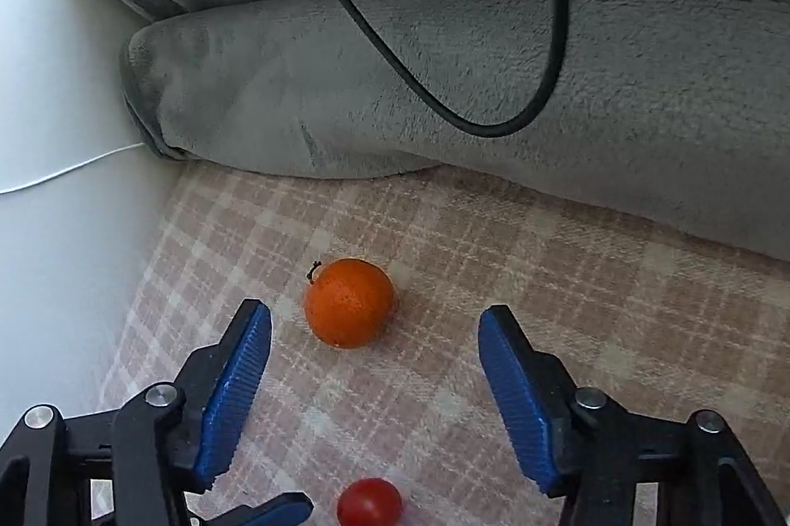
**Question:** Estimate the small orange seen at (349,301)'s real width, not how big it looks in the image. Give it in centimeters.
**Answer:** 4 centimeters.

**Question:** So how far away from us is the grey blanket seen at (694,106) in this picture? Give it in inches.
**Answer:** 3 inches.

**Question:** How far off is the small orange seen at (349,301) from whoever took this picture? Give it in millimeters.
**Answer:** 159 millimeters.

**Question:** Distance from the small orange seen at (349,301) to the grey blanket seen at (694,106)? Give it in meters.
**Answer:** 0.13 meters.

